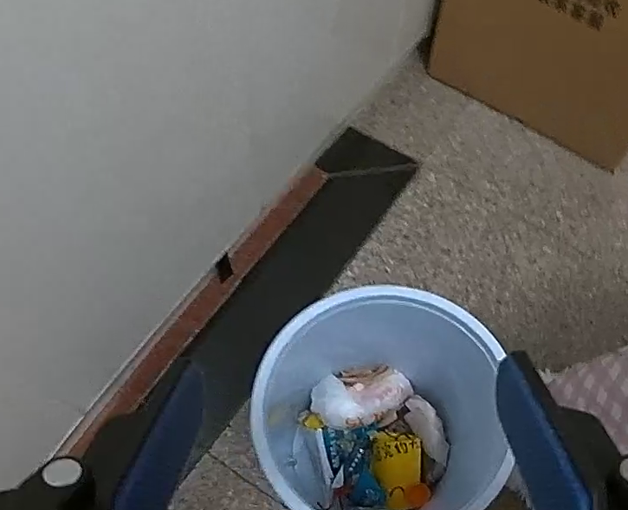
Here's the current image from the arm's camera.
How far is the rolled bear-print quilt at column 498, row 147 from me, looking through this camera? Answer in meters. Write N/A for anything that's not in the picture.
N/A
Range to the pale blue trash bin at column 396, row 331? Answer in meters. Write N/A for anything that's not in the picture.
Close to 0.568m.
